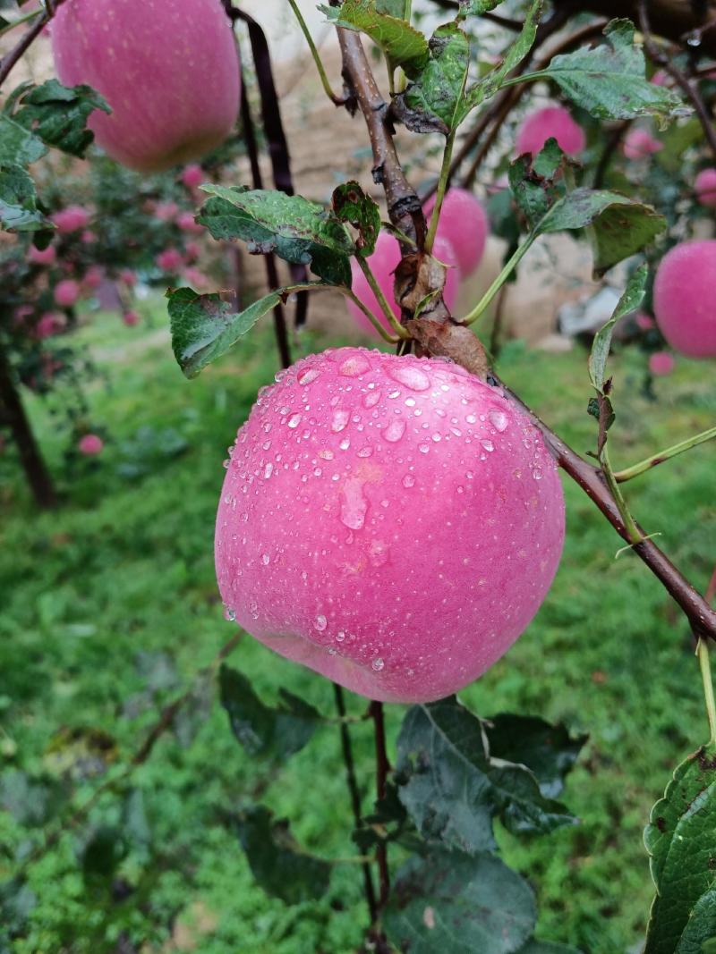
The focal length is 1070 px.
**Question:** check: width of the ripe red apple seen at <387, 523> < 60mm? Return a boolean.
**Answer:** False

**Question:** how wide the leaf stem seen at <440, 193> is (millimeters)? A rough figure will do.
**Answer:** 2mm.

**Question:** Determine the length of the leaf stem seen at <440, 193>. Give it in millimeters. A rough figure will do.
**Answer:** 30mm.

